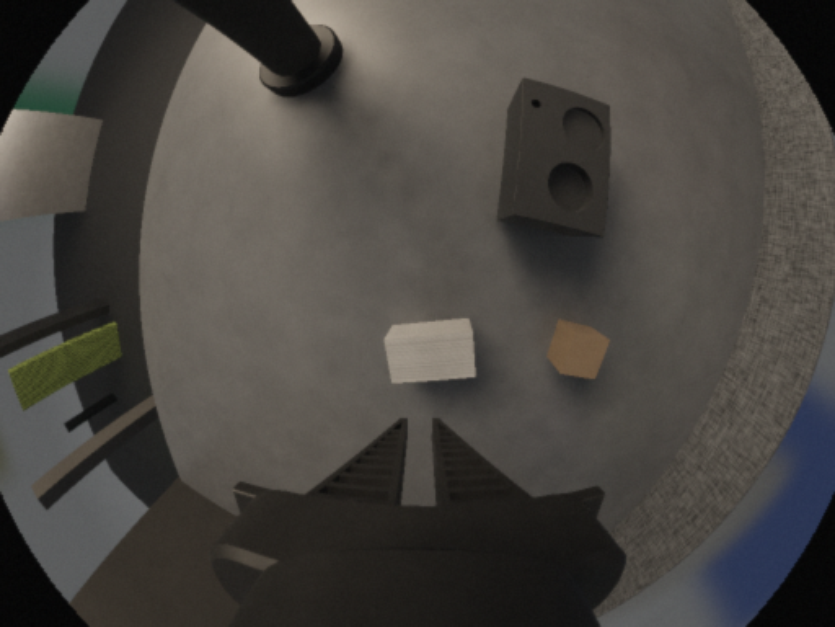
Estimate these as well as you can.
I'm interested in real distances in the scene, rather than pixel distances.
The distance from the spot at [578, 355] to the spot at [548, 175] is 145 millimetres.
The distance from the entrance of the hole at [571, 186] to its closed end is 11 millimetres.
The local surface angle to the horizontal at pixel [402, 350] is 0°.
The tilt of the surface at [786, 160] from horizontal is 90°.
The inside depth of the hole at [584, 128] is 5 millimetres.
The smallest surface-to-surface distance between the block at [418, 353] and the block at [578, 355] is 75 millimetres.
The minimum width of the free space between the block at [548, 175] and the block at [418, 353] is 89 millimetres.
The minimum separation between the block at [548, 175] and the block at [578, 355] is 77 millimetres.
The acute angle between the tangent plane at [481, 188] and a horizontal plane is 0°.
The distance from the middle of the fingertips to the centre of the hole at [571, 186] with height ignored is 172 millimetres.
